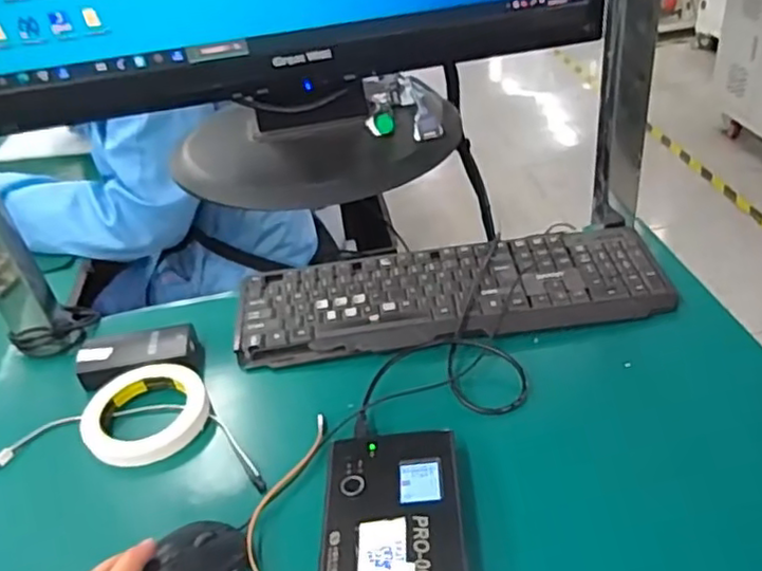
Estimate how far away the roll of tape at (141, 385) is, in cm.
58.7
